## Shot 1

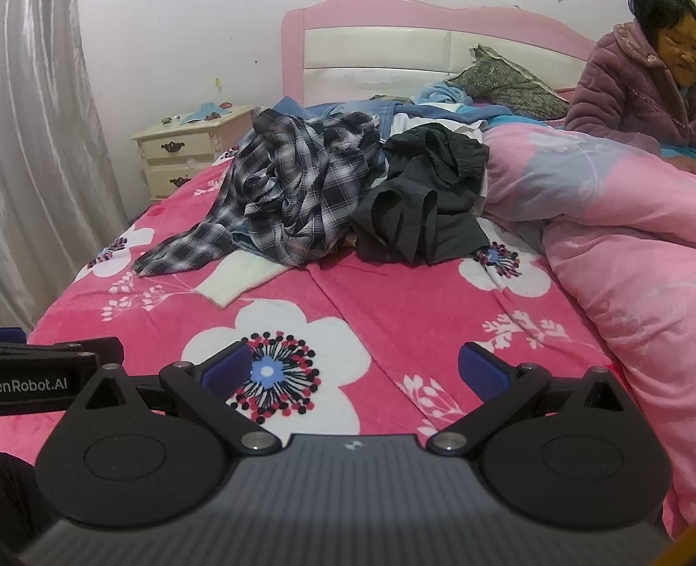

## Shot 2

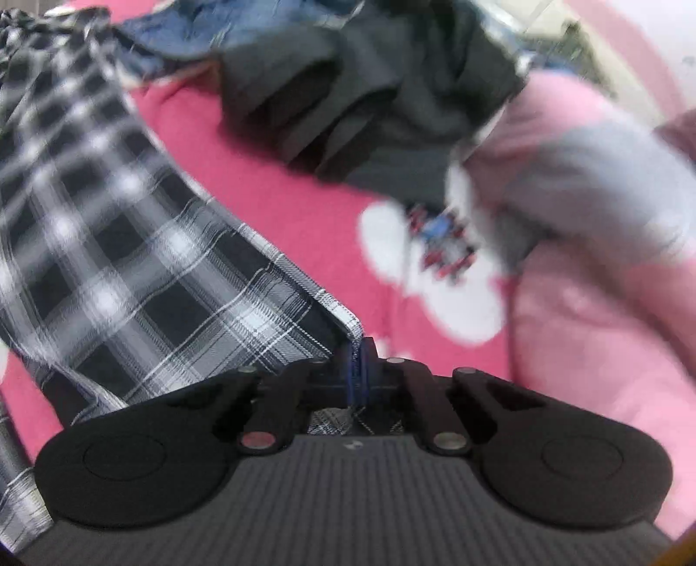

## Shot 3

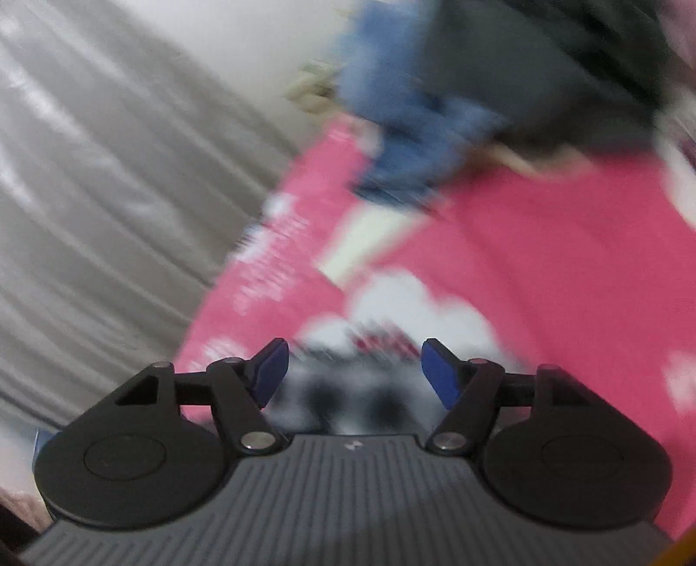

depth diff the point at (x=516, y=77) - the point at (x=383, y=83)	-10.2 centimeters
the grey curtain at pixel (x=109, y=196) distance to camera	108.0 centimeters
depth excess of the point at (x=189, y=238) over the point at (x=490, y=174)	106.9 centimeters
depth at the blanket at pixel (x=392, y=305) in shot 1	42.6 centimeters
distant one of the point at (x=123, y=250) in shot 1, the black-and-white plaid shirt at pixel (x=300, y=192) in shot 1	The point at (x=123, y=250) in shot 1
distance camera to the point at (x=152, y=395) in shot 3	7.1 centimeters
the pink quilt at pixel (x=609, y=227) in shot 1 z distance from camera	36.0 centimeters
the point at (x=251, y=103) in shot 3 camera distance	140.9 centimeters
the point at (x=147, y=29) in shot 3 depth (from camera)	95.1 centimeters
